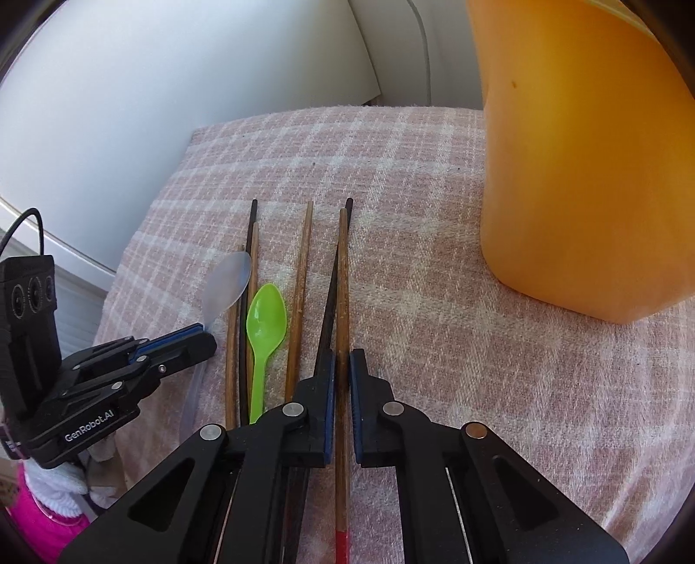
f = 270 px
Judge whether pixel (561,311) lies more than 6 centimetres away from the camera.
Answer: yes
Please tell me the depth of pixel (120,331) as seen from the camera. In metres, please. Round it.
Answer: Estimated at 0.20 metres.
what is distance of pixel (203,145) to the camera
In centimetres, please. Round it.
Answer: Close to 27 centimetres.
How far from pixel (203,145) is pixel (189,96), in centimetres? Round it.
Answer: Around 9 centimetres, point to point.
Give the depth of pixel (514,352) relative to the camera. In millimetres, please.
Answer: About 104 millimetres from the camera.
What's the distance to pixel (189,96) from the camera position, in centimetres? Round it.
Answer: Roughly 25 centimetres from the viewpoint.
